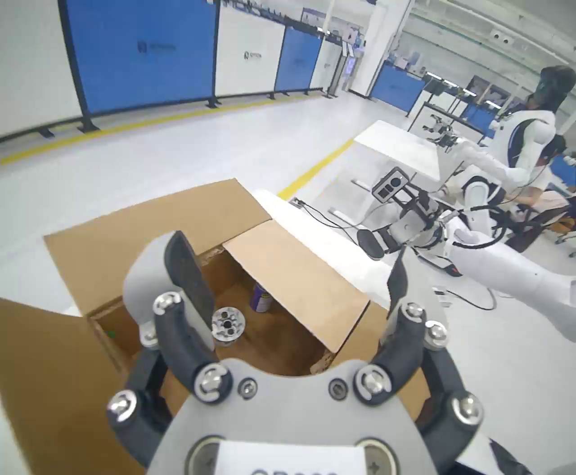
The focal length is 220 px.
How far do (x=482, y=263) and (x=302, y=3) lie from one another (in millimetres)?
6168

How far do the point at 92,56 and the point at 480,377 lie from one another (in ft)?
11.371

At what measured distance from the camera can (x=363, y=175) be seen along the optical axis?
260.8 cm

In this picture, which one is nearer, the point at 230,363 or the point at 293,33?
the point at 230,363

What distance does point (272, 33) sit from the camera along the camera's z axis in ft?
9.084

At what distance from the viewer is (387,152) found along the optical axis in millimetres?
1358

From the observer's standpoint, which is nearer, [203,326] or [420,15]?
[203,326]

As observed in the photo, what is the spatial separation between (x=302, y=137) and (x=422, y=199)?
2900 millimetres

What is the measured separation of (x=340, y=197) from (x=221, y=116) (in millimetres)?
1869

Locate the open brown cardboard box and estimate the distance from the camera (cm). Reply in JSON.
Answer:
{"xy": [135, 215], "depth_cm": 31.5}

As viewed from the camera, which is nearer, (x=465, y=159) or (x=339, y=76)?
(x=465, y=159)

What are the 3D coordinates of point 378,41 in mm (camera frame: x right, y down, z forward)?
(1852, -4296, 4420)

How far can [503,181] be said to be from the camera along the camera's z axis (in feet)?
3.747

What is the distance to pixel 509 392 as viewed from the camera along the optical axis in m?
1.134

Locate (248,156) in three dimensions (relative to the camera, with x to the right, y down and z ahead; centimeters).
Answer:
(-46.2, -84.0, 219.8)

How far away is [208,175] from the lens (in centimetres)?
181.9

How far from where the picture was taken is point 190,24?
1901mm

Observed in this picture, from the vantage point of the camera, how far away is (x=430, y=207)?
1.044 feet

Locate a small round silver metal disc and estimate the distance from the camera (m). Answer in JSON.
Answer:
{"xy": [228, 323], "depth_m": 0.397}
